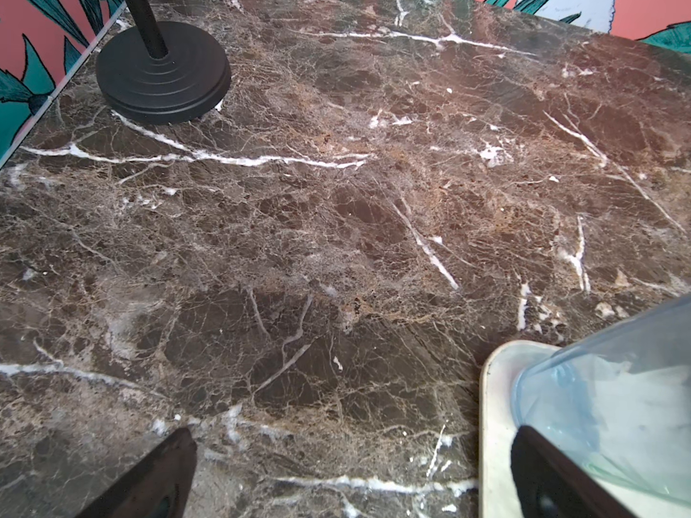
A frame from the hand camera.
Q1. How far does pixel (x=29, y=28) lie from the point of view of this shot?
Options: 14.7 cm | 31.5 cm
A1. 31.5 cm

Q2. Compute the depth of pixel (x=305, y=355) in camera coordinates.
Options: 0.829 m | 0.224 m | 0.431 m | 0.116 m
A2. 0.224 m

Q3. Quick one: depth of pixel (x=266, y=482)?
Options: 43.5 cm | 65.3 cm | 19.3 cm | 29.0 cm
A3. 19.3 cm

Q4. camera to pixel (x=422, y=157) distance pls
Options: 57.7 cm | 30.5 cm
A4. 30.5 cm

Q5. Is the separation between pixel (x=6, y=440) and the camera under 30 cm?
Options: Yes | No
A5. Yes

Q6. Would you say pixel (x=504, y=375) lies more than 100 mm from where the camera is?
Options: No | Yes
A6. Yes

